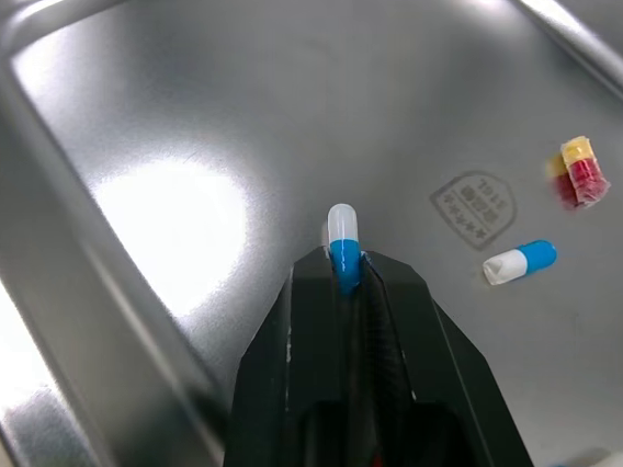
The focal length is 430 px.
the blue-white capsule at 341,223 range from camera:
10.6 cm
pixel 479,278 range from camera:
11.3 cm
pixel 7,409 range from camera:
7.8 cm
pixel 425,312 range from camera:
7.2 cm
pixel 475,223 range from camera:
12.0 cm
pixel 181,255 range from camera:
10.4 cm
